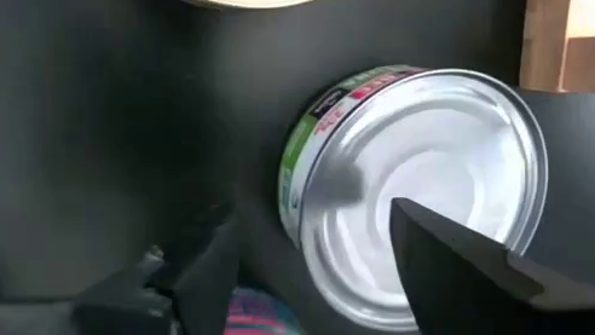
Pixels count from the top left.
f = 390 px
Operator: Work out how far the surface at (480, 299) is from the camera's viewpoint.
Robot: 6.6 centimeters.
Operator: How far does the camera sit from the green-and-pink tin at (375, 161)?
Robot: Approximately 11.2 centimeters.
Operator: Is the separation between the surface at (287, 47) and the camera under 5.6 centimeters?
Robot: No
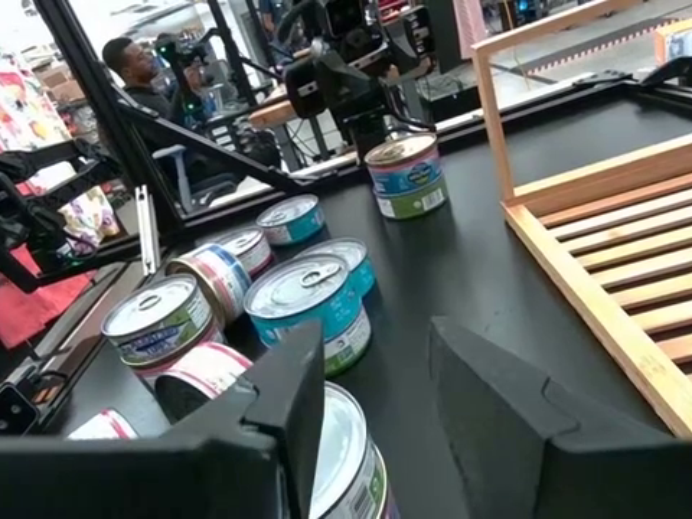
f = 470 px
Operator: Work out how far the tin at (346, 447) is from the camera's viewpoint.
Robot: 19.8 centimeters.
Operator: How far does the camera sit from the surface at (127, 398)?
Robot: Approximately 42.4 centimeters.
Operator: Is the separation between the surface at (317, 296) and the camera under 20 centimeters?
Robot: No
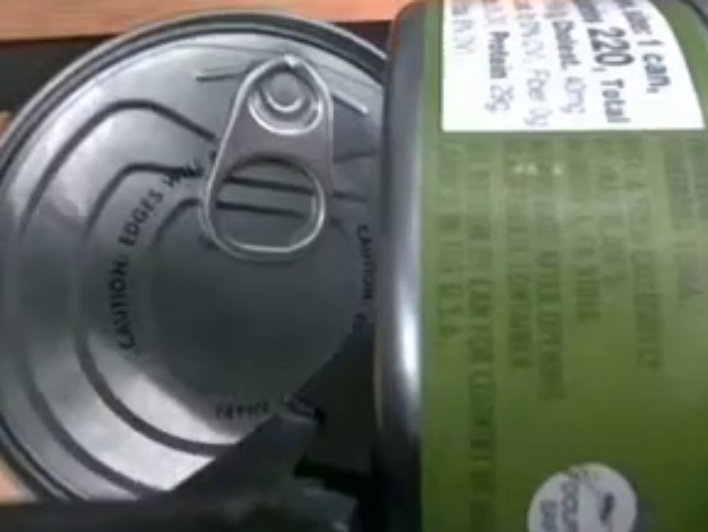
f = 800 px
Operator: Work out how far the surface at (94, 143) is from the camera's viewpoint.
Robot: 11.6 centimeters.
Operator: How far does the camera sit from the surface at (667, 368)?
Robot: Approximately 6.4 centimeters.
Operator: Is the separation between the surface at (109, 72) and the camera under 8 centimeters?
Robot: No
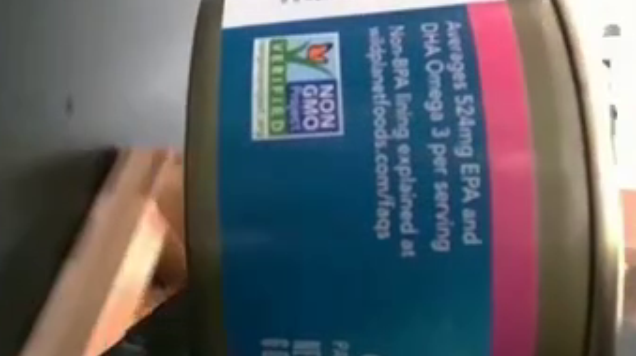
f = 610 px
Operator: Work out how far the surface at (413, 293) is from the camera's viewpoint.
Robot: 6.8 centimeters.
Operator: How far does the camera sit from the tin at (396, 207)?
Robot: Approximately 6.8 centimeters.
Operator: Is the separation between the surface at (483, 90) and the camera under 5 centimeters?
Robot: No
